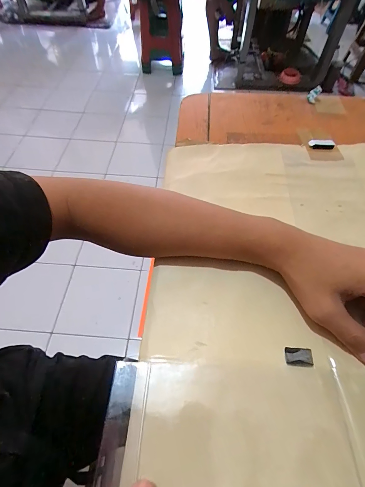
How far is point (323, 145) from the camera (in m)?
0.371
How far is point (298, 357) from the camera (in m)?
0.215
